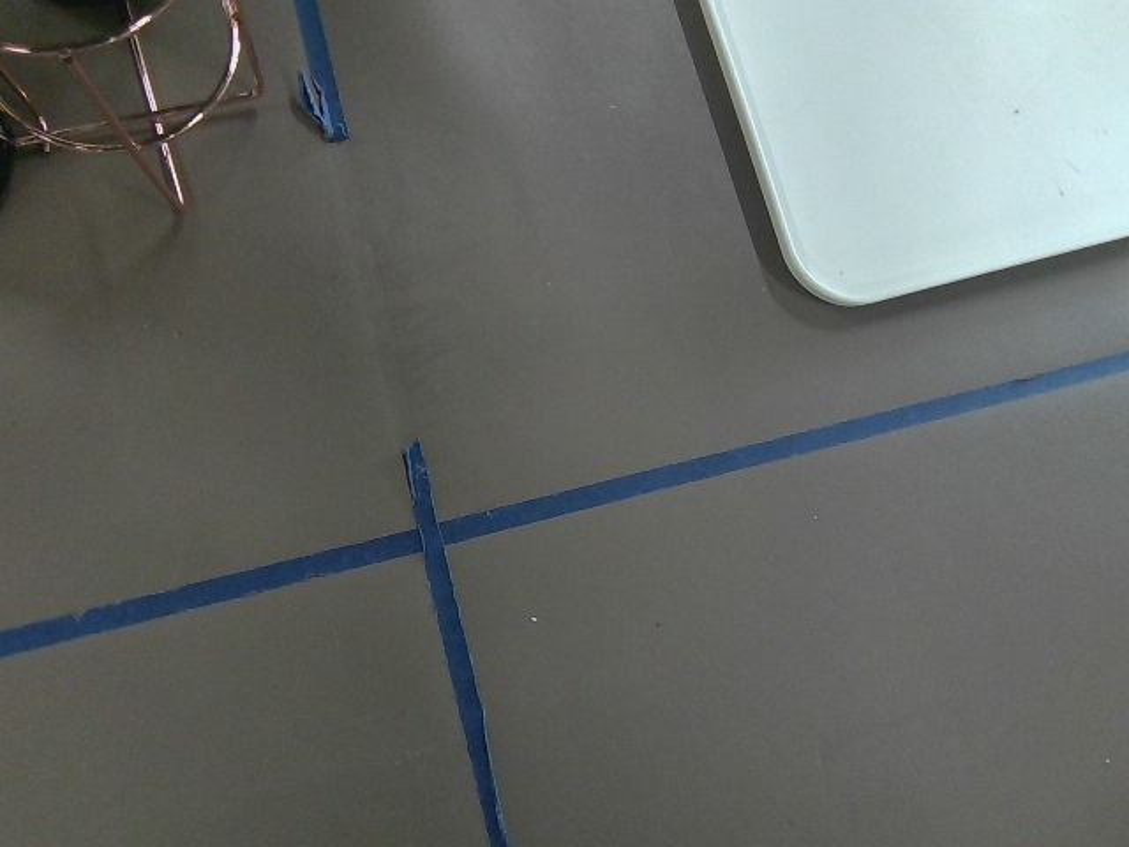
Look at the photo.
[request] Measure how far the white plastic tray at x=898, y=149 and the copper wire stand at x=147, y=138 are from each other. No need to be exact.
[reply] My estimate is 35 cm.
